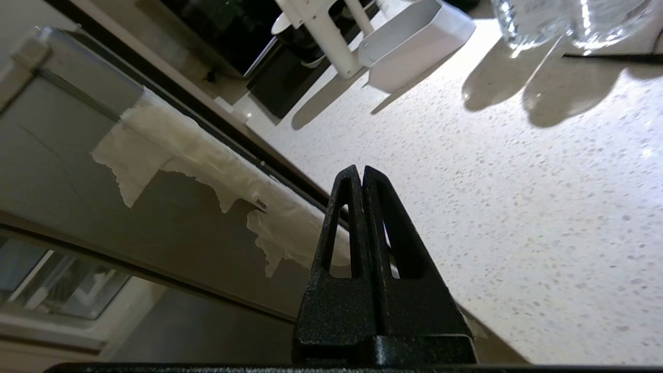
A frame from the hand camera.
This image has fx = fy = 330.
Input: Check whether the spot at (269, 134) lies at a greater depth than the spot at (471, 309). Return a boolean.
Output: True
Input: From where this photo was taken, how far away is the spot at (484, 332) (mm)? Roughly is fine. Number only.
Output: 286
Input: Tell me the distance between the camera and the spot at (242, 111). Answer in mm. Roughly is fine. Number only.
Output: 855
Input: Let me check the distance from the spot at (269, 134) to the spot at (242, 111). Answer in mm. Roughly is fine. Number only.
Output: 205
